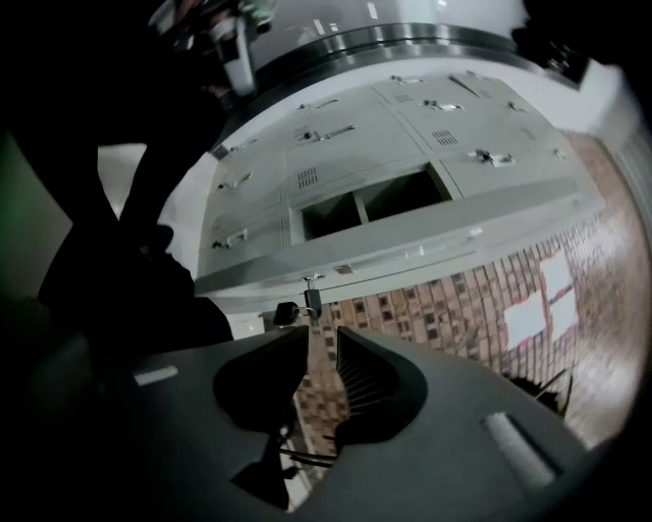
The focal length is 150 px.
the point at column 315, row 215 observed depth: 21 in
the point at column 370, row 208 ↔ the point at column 315, row 215 distance: 8 in
Distance (the point at column 412, row 151, the point at column 259, row 121): 30 in
the point at column 321, row 355 observed depth: 32 in
